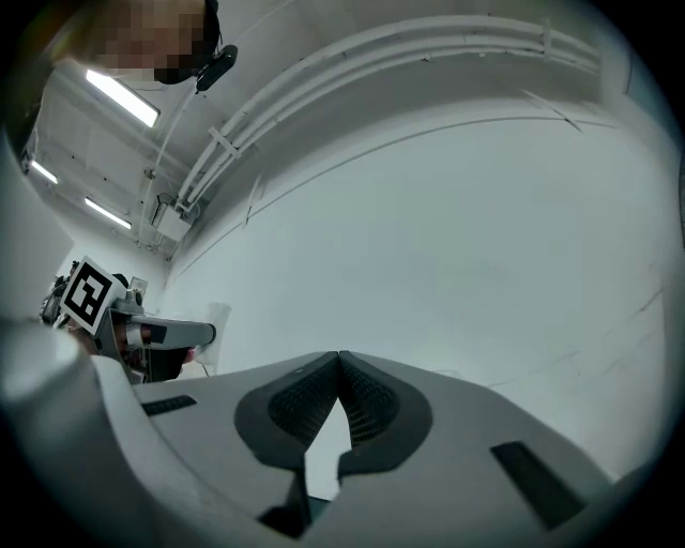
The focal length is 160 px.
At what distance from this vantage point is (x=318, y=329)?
1.834ft

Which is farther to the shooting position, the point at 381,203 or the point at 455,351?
the point at 381,203

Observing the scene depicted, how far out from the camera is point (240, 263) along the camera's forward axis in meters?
1.025

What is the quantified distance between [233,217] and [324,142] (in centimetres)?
120.7

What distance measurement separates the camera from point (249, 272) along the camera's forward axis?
920 millimetres

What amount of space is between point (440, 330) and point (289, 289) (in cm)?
59.6

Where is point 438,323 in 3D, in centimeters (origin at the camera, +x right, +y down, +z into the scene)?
(26.4, 14.6, 39.2)

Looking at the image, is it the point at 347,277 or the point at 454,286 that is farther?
the point at 347,277

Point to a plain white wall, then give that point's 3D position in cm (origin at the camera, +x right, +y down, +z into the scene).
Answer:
(460, 247), at (36.6, -7.0, 43.0)

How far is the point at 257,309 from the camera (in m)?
0.758

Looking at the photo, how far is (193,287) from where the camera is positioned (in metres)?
1.512

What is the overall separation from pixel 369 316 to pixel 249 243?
0.998 metres

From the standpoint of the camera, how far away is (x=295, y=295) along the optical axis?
66.7cm

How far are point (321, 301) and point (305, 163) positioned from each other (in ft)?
3.951

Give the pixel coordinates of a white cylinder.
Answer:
[222, 318]

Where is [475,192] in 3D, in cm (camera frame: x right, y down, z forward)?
(49.0, -28.7, 45.7)

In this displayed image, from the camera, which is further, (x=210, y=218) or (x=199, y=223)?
(x=199, y=223)

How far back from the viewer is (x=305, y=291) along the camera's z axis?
0.650 m

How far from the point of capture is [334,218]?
73.1cm
